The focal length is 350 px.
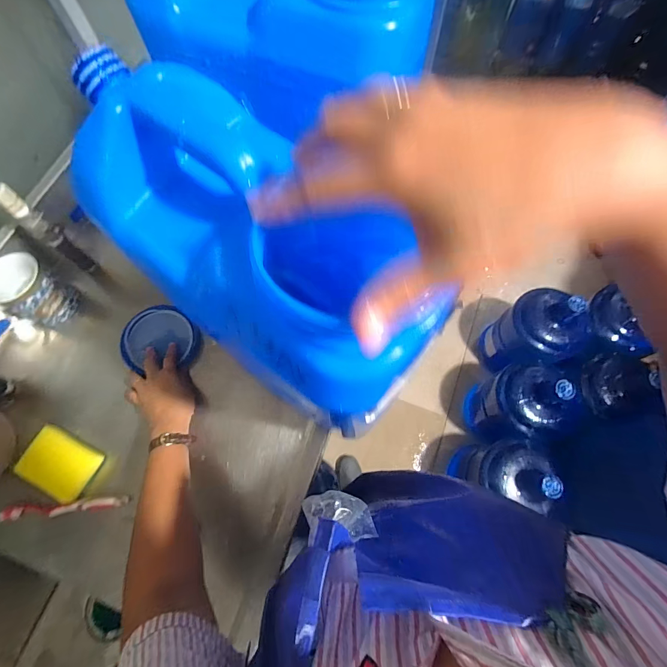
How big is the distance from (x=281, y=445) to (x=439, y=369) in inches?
39.25

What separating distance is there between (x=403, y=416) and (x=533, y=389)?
1.509 feet

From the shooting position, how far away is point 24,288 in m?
0.551

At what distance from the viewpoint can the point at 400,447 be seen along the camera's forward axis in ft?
4.296

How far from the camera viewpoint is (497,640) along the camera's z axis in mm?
192

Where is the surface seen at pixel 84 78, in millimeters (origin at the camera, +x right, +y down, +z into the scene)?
(-177, -182, 250)

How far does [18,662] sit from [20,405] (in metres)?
0.597

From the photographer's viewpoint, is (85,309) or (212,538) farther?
(85,309)

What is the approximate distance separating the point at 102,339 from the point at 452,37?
7.581ft

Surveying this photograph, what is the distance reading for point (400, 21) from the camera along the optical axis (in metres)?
0.326

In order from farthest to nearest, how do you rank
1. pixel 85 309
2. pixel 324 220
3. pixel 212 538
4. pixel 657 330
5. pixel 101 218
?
pixel 85 309 → pixel 212 538 → pixel 101 218 → pixel 657 330 → pixel 324 220

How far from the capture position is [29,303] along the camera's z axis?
56.2 centimetres

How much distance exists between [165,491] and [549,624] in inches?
16.20

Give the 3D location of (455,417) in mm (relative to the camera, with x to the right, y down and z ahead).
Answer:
(486, 336, 1402)

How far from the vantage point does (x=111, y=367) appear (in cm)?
65.4

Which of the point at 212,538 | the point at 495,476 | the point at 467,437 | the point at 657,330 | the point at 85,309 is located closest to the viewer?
the point at 657,330

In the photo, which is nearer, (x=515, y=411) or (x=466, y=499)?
(x=466, y=499)

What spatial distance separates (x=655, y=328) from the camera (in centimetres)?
23.2

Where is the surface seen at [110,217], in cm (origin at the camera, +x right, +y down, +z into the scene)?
(-18.2, -9.5, 28.7)

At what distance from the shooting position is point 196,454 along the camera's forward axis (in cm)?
55.8

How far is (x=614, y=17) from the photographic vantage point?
61.68 inches

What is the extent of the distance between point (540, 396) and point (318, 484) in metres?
0.695

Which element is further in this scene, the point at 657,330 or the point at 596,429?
the point at 596,429
